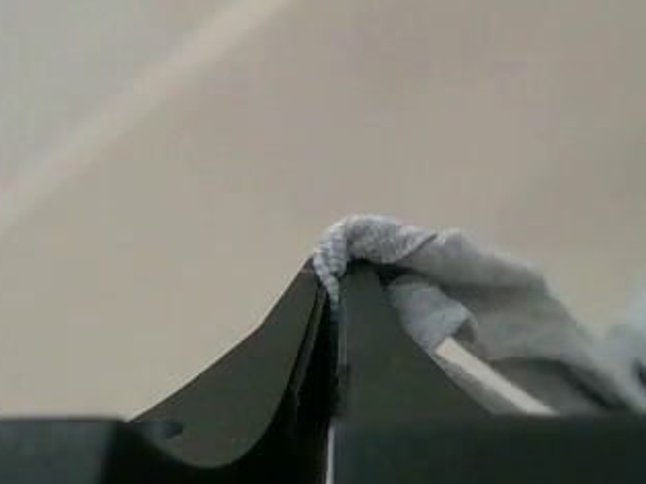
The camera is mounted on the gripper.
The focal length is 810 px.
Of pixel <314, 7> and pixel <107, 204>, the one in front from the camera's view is pixel <314, 7>.
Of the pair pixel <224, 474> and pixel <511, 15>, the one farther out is pixel <511, 15>.
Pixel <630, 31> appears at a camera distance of 54 cm.
